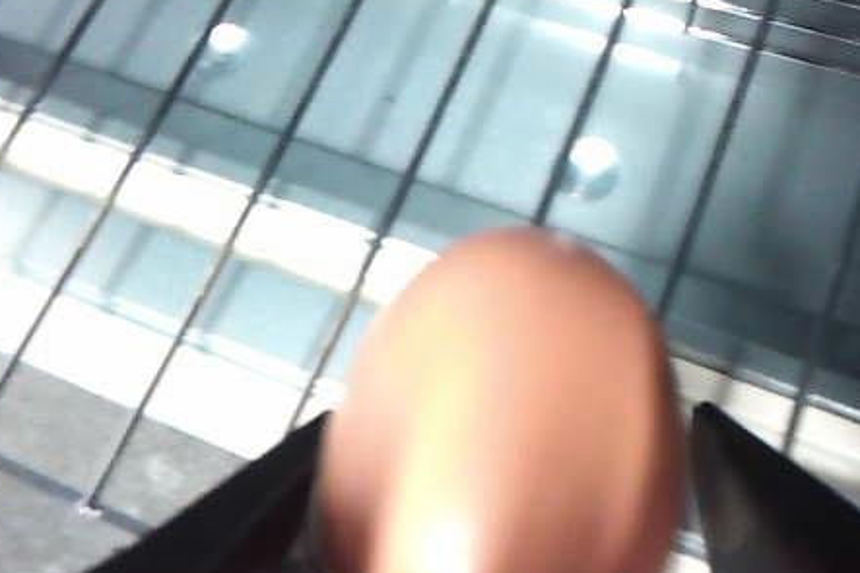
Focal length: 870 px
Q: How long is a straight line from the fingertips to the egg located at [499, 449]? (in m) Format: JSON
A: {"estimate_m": 0.037}
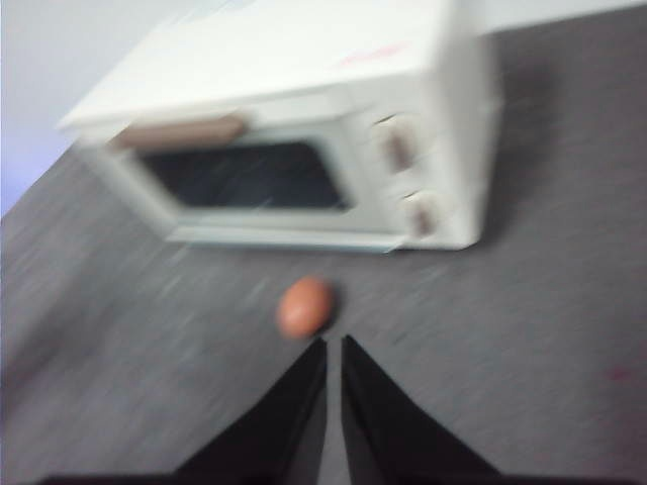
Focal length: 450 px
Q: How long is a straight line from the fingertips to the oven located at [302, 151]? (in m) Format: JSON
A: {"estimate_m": 0.272}
